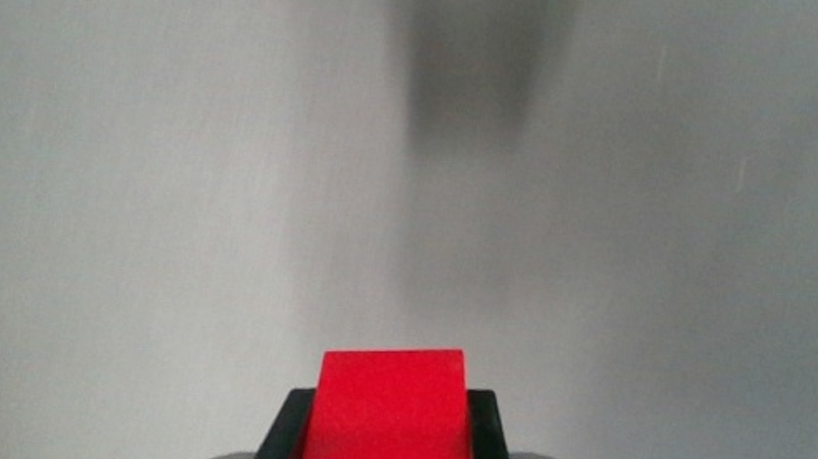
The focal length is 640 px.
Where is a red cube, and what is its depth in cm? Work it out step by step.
Pixel: (388, 443)
Opposite edges: (303, 457), (471, 457)
Size in the image = 471 - 303 = 168 px
True size ≈ 3.4 cm
Distance = focal length · true size / size in the image = 640 · 3.4 / 168 = 13.0 cm
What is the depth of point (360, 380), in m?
0.15
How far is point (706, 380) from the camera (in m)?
0.30
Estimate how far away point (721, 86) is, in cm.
21.3
